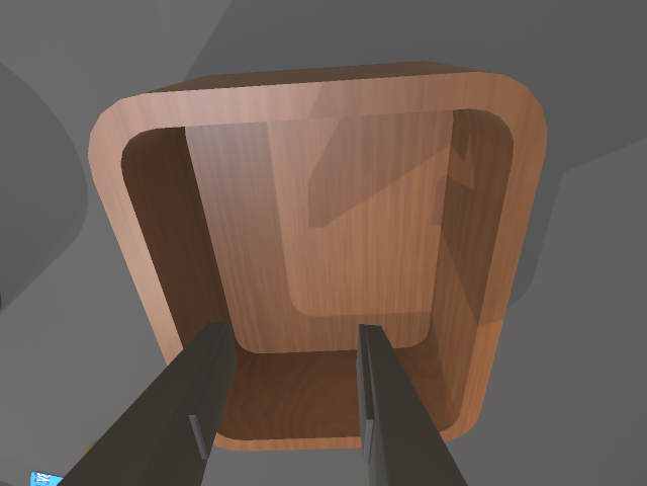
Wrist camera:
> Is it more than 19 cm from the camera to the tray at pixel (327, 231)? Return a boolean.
false
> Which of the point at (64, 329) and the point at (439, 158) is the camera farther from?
point at (64, 329)
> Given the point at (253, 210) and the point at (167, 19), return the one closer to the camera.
point at (167, 19)
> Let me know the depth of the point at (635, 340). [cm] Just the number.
17.6
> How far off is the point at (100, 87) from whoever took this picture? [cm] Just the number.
11.9
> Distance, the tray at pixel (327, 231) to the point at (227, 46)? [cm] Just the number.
7.3
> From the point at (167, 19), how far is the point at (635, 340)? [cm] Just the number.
24.4
